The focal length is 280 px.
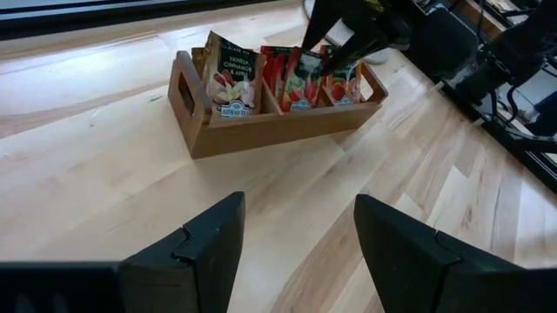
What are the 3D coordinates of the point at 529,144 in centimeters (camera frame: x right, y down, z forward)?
(49.2, -2.9, 55.1)

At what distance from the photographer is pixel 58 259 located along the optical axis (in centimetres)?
18.1

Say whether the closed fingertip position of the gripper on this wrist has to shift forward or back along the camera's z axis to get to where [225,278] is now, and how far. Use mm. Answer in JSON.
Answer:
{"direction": "back", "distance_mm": 30}

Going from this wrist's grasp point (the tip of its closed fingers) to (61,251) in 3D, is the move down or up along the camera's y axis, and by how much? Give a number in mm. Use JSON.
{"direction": "down", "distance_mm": 42}

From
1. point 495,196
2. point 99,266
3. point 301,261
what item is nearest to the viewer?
point 99,266

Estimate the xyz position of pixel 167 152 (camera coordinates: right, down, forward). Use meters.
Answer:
(-0.102, -0.006, 0.254)

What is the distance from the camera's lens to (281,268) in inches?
9.51

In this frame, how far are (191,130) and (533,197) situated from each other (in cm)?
61.0

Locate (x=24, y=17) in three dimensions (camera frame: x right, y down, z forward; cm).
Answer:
(-22.7, -12.6, 24.9)

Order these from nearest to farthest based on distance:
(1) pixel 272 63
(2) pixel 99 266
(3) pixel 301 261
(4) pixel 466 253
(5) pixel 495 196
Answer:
1. (2) pixel 99 266
2. (4) pixel 466 253
3. (3) pixel 301 261
4. (1) pixel 272 63
5. (5) pixel 495 196

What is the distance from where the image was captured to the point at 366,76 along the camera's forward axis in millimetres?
361

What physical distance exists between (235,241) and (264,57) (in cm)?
22.6

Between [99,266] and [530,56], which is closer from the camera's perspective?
[99,266]

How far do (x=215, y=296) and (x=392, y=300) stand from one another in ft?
0.16

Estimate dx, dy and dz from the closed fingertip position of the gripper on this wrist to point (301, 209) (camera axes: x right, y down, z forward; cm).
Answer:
(1.1, 3.2, 17.2)

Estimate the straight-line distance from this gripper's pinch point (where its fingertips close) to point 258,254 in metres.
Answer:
0.15

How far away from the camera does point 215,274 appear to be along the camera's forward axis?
0.229 feet

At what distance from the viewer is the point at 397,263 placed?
76 mm

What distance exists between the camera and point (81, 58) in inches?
10.47

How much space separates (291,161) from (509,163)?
49.4 centimetres

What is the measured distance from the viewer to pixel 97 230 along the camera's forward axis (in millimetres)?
199

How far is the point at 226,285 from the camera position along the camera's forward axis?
0.265ft

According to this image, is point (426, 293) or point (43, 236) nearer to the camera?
point (426, 293)

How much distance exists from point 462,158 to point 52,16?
58.2 cm

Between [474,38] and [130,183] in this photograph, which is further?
[130,183]

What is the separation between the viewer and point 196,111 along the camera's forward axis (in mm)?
228

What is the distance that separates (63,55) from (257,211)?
232mm
